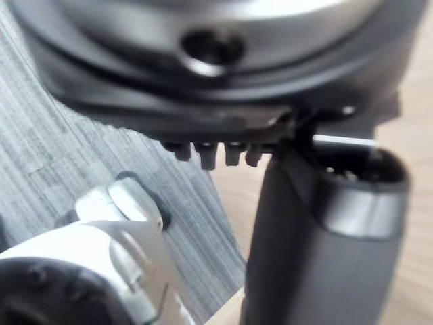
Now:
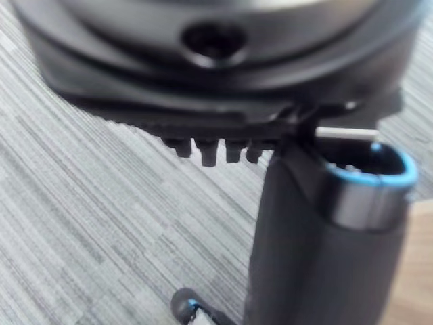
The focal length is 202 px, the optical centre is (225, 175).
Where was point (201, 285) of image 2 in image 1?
[145, 173]
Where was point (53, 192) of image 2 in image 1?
[28, 62]
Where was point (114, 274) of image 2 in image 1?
[74, 145]
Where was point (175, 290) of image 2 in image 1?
[123, 170]
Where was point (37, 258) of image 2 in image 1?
[9, 114]
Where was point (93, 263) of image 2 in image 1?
[57, 131]
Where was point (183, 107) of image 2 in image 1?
moved
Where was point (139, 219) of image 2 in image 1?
hidden
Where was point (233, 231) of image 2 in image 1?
hidden
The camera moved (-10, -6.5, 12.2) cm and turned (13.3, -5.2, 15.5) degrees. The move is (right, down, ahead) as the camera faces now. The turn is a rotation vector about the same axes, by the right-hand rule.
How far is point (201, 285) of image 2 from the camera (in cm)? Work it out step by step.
Same point in image 1: (145, 173)
Lens distortion: small
With the camera's turn undone = (145, 173) rotated by (-13.3, 5.2, -15.5) degrees = (172, 239)
Disparity in y = 239 - 285 = -46 px
Pixels from centre = 239 - 175 = 64 px
Depth = (focal length * move down - pixels from centre * move ahead) / disparity = (202 * (-6.5) - 64 * 12.2) / (-46) = (-1313 - 780.8) / (-46) = -2093.8 / (-46) = 45.5 cm
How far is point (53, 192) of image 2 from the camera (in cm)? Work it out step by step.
Same point in image 1: (28, 62)
Lens distortion: too large to triangulate
Estimated depth ≈ 47.4 cm
